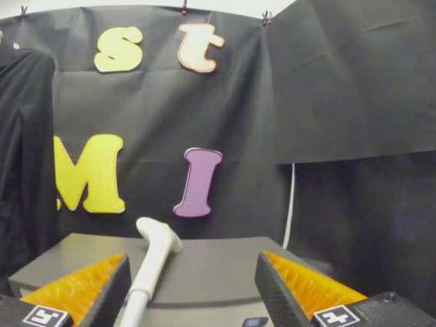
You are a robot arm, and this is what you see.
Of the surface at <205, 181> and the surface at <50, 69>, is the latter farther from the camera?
No.
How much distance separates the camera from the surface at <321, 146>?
69.6 cm.
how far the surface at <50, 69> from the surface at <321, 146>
75.8 cm.
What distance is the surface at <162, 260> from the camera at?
36.2 cm.
